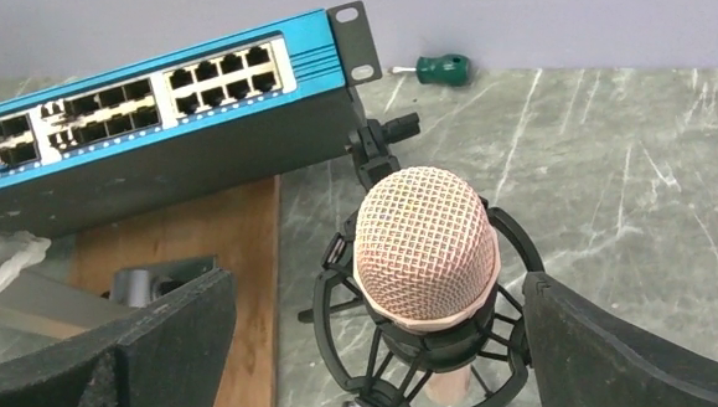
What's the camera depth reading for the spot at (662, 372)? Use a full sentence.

The z-distance from the camera to the spot at (662, 372) is 7 centimetres.

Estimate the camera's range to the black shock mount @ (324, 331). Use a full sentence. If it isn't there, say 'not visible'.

Looking through the camera, the black shock mount @ (324, 331) is about 22 centimetres away.

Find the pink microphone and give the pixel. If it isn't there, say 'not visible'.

(425, 248)

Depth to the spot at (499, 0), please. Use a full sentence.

The distance from the camera to the spot at (499, 0) is 52 centimetres.

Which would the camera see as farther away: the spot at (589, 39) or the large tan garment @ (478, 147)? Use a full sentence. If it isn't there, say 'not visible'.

not visible

